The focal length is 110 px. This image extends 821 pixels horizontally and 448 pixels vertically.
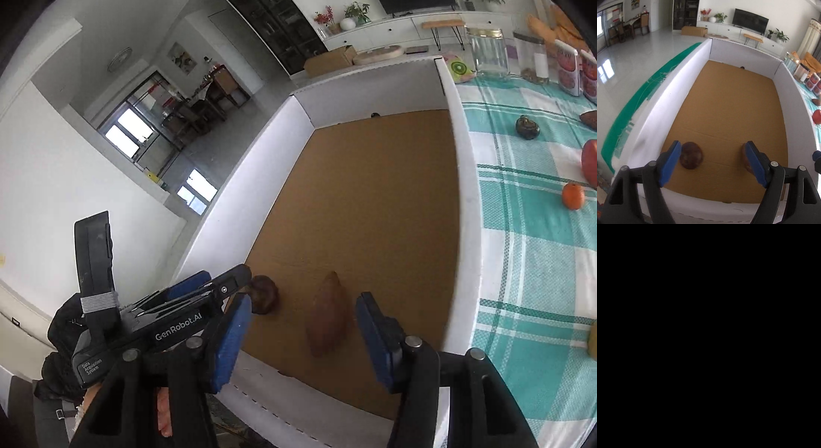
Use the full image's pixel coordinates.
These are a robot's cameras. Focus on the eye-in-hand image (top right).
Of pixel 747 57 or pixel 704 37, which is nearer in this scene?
pixel 747 57

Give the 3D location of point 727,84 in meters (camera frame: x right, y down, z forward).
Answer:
(0.057, -0.084, 0.318)

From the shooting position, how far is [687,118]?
23.3 cm

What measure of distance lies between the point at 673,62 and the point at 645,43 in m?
2.751

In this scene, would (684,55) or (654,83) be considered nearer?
(654,83)

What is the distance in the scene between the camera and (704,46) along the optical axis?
0.277 metres

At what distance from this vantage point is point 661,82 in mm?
301

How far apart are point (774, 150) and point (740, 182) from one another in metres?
0.114

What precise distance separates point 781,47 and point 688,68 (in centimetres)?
295.1

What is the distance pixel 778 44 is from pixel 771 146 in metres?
2.901

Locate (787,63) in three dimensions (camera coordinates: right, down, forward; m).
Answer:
(0.430, -0.273, 0.423)

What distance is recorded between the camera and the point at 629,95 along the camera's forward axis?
1.046 metres

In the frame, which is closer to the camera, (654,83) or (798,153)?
(798,153)

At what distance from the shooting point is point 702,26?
215.3 cm

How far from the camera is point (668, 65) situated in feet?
1.192

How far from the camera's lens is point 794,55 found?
1.335 meters

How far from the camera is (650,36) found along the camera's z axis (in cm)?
235.0
